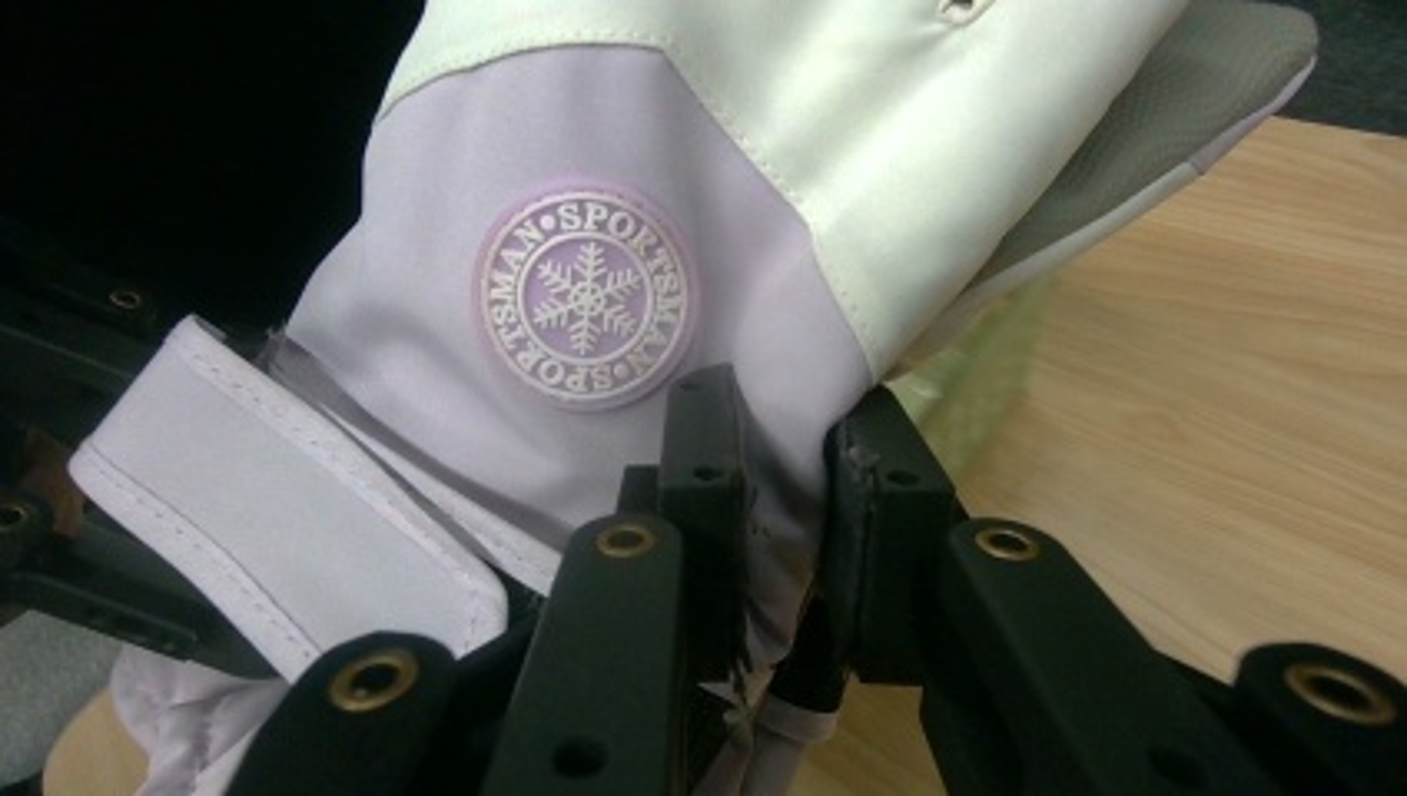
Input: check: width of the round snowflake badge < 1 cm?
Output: no
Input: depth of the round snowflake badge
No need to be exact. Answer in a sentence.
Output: Looking through the camera, the round snowflake badge is about 9 cm away.
